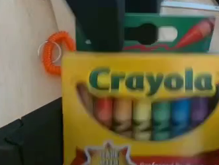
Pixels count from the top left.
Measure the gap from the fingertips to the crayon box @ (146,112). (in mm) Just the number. 27
